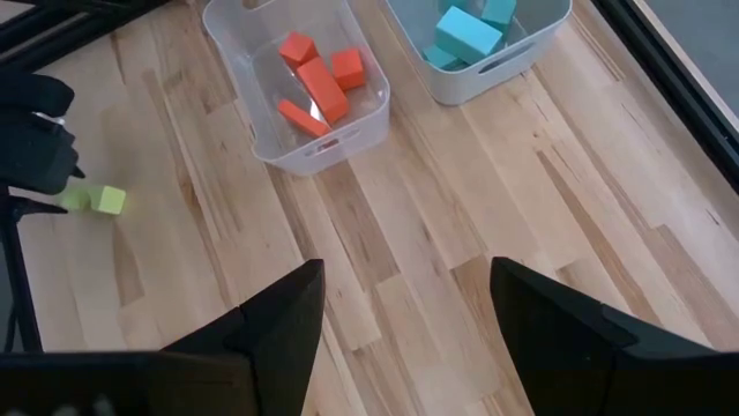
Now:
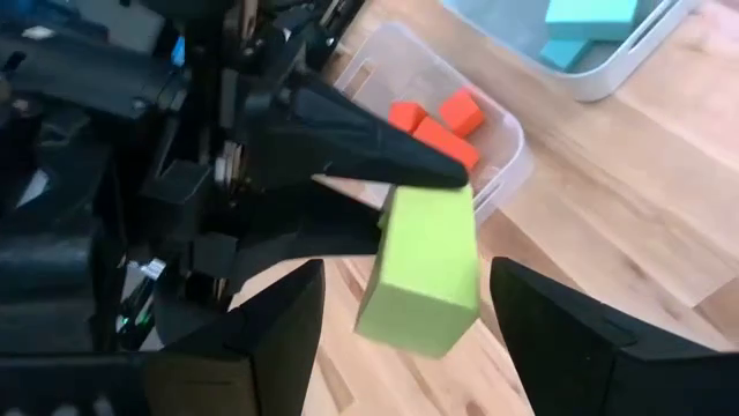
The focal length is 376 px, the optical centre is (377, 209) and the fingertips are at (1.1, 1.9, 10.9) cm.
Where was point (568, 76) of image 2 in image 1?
[435, 69]
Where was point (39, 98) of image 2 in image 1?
out of view
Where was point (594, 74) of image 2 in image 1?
[451, 76]
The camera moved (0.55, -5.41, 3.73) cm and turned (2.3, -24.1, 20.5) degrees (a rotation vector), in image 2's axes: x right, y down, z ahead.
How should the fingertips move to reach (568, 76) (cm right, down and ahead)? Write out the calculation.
Same point in image 1: (435, 69)
Lens distortion: small
With the camera's turn undone = (435, 69) rotated by (-2.3, 24.1, -20.5) degrees = (551, 25)
Shift in y = 25 - 76 = -51 px
Pixels from centre = 25 - 209 = -184 px
Depth = (focal length · move down - pixels from centre · move ahead) / shift = (376 · (-5.41) - (-184) · 3.73) / (-51) = (-2034.16 - (-686.32)) / (-51) = -1347.84 / (-51) = 26.4 cm
Right of the camera ≈ 13.6 cm
Down from the camera ≈ -9.4 cm
From the fingertips = (right, down, depth) - fingertips = (13.6, -9.4, 26.4) - (1.1, 1.9, 10.9) = (12.5, -11.3, 15.5) cm
Between the fingers? no
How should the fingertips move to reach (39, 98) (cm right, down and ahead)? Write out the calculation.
Same point in image 1: out of view, so can't triangulate
Depth by eye ≈ 10.3 cm
Right of the camera ≈ -9.4 cm
Down from the camera ≈ -3.1 cm
From the fingertips = (right, down, depth) - fingertips = (-9.4, -3.1, 10.3) - (1.1, 1.9, 10.9) = (-10.5, -5.0, -0.6) cm
Between the fingers? no
